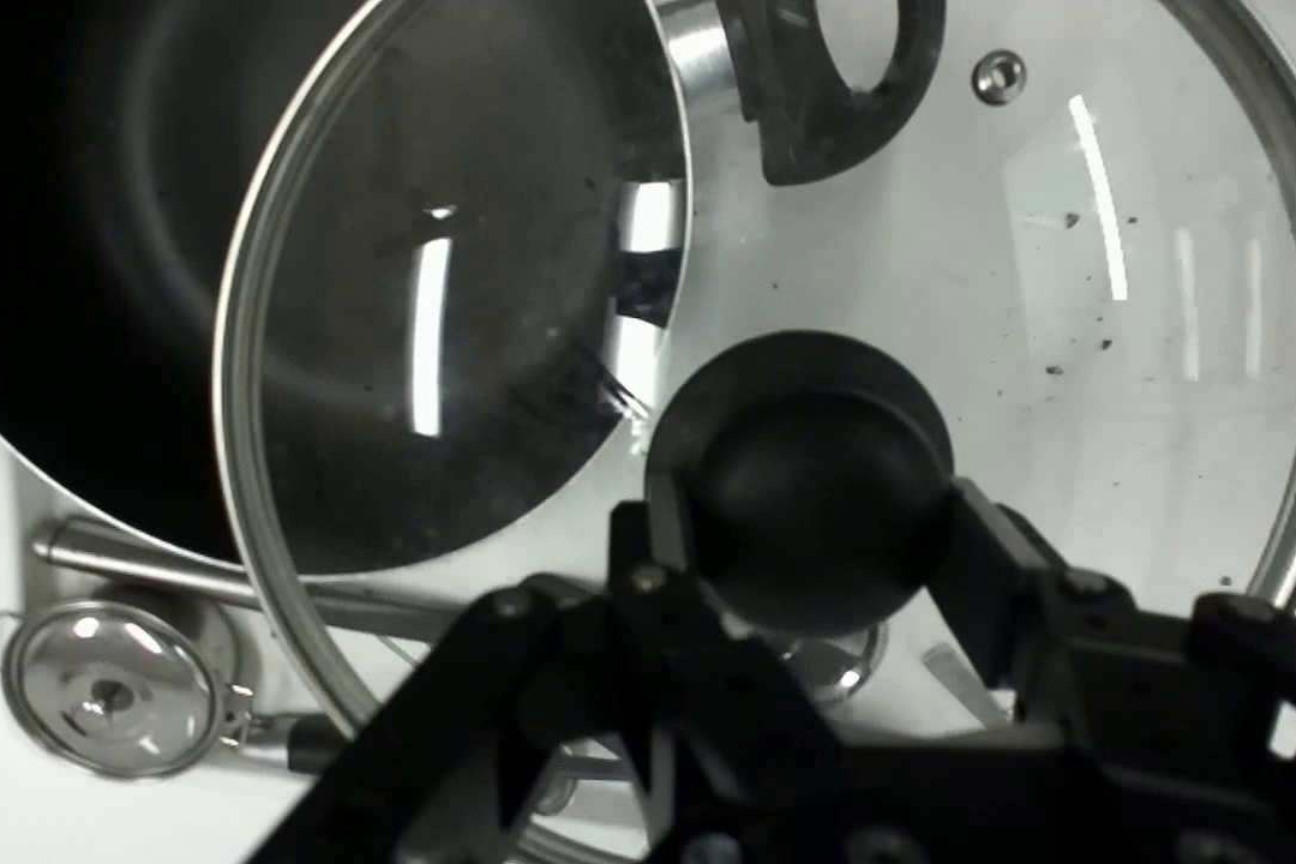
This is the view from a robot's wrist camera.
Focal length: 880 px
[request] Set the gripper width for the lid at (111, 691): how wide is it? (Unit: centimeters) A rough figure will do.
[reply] 11 cm
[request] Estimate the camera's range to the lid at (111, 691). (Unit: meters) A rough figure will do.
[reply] 0.45 m
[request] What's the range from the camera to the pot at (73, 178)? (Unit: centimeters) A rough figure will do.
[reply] 36 cm
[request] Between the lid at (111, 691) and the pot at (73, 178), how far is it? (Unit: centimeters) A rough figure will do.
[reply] 26 cm
